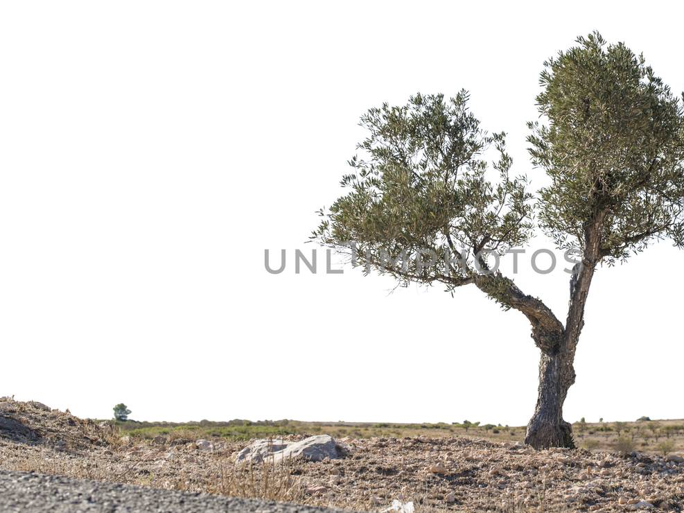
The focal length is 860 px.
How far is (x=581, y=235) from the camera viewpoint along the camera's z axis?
761 inches

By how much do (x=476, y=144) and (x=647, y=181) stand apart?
160 inches

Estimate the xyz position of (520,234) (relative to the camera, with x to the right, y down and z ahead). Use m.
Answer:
(4.19, -0.52, 19.96)

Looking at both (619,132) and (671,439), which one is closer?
(619,132)

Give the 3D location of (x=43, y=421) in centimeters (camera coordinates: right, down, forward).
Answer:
(-754, 419, 2260)

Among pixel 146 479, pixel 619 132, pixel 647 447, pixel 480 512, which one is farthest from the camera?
pixel 647 447

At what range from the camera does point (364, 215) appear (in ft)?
61.5

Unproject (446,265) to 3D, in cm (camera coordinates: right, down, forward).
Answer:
(236, 19, 1927)

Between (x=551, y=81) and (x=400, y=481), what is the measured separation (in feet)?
31.1

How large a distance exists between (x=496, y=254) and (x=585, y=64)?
470cm

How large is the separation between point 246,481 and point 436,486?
4.03m

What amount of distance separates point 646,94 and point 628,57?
0.90 meters

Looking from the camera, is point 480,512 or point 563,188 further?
point 563,188

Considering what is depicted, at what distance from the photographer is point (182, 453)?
61.7ft

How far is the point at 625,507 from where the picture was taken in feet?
43.6

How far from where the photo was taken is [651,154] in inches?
736

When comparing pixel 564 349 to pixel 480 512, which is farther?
pixel 564 349

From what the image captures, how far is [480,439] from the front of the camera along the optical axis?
20.0m

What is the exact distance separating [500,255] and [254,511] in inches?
496

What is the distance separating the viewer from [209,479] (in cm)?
1377

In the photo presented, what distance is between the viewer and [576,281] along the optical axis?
19.1 meters

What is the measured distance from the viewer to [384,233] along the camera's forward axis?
61.5 feet

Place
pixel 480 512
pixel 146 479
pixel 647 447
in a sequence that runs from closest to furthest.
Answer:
1. pixel 480 512
2. pixel 146 479
3. pixel 647 447
